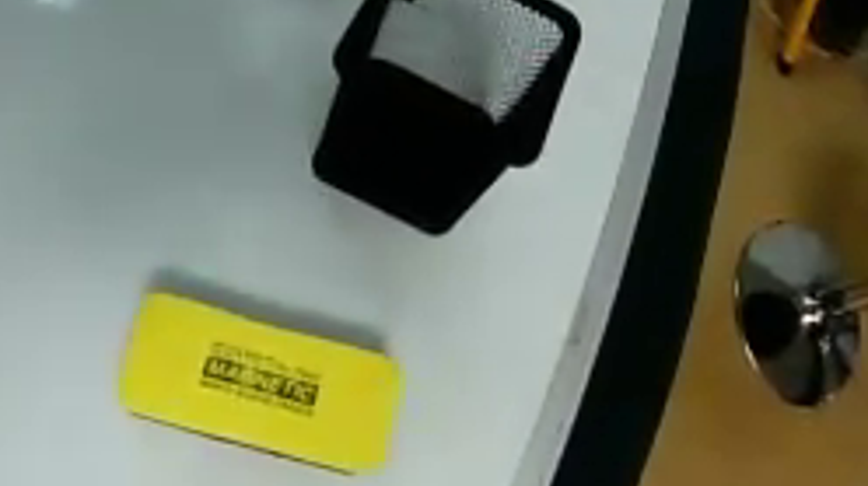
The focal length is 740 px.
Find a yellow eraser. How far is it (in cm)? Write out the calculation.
Pixel: (215, 372)
Edge pixels: (131, 348), (394, 422)
Span in pixels = sqrt((394 - 131)^2 + (422 - 348)^2) = 273 px
True span ≈ 10.7 cm
Depth = focal length * true span / span in pixels = 740 * 10.7 / 273 = 29.0 cm
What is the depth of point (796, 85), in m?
1.459
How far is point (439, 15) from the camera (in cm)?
28.6
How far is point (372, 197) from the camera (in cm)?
33.4
